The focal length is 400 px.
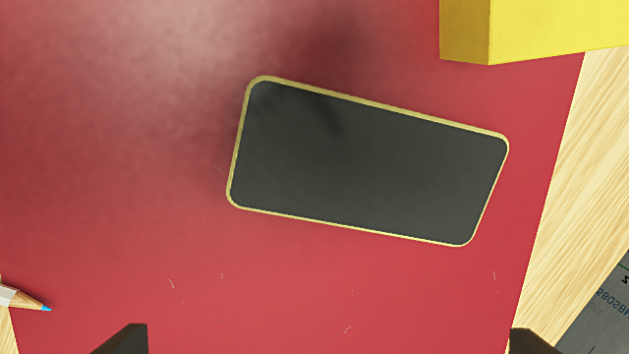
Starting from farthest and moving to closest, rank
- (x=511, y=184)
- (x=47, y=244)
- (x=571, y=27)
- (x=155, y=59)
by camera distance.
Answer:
(x=511, y=184), (x=47, y=244), (x=155, y=59), (x=571, y=27)

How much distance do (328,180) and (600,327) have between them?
1.902 ft

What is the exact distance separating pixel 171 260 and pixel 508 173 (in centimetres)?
20.0

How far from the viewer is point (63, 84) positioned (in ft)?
0.610

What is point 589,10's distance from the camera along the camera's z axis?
0.517 ft

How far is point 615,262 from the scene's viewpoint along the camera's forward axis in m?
0.266

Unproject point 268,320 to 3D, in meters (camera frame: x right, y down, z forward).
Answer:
(-0.028, 0.088, 0.245)

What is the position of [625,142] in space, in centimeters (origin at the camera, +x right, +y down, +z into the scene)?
(18.5, -2.1, 23.6)

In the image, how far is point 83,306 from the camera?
0.226m

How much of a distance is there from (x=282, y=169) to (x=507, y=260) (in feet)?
0.518

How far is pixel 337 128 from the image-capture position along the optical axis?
202mm

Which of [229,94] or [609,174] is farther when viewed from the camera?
[609,174]

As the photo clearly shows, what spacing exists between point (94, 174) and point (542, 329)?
30.1 cm

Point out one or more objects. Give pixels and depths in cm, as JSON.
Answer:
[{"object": "phone", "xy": [361, 163], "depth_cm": 21.0}]

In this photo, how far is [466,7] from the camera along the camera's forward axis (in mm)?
170

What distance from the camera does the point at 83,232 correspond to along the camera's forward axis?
8.31 inches

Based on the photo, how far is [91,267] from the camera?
0.717 ft

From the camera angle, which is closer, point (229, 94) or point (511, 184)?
point (229, 94)
